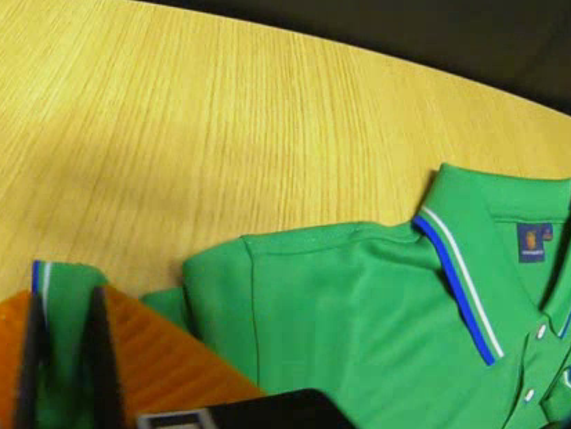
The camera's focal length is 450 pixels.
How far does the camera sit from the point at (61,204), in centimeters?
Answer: Close to 14.7 cm.
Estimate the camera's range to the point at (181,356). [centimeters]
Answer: Close to 10.9 cm.
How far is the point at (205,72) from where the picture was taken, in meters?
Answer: Maybe 0.213 m.
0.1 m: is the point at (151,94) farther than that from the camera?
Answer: yes
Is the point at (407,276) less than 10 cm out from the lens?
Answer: no
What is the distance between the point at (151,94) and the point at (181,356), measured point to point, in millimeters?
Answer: That's roughly 141 mm.
